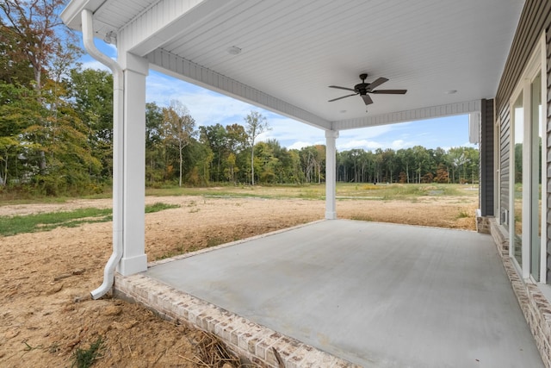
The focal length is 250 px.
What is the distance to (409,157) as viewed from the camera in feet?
69.0

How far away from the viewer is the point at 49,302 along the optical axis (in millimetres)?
2441

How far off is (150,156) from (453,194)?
1829 cm

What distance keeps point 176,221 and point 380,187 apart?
1715cm

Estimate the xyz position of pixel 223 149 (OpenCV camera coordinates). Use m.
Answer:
(-4.35, -2.88, 20.89)

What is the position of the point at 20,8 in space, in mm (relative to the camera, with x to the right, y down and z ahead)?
(-7686, -5288, 7527)

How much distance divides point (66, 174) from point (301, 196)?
11.7 metres

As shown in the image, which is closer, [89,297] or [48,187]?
[89,297]

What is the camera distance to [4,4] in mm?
7289

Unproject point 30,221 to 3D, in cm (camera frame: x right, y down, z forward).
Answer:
(-564, 85, 576)

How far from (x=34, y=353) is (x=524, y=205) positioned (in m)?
3.83

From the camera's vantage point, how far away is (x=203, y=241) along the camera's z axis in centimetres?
489

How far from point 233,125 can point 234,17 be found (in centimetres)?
1975

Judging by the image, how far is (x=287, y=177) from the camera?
23.4 metres

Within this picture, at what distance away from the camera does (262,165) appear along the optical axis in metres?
22.0

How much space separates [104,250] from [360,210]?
8.57 meters

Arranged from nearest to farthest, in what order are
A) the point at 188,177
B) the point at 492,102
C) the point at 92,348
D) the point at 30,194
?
1. the point at 92,348
2. the point at 492,102
3. the point at 30,194
4. the point at 188,177

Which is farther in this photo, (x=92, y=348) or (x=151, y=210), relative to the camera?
(x=151, y=210)

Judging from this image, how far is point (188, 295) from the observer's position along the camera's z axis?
212 cm

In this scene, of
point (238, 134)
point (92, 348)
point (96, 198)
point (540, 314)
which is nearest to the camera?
point (540, 314)

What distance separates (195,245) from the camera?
15.2ft

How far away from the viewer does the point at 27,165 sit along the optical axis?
7.64m

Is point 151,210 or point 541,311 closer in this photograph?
point 541,311
